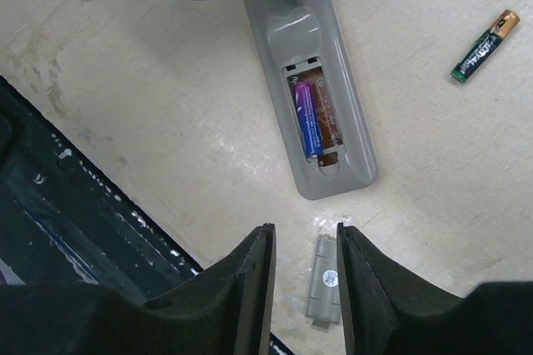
Check the distance from my fingertips to the dark battery @ <499, 31>. Answer: About 14.8 cm straight-line.
How far is the purple battery @ <302, 88> displaced sideways from the gripper fingers? Answer: It's 0.3 cm to the left.
Along the approach axis only, how far from the fingertips to the purple battery @ <302, 88>? Answer: The purple battery @ <302, 88> is 9.6 cm ahead.
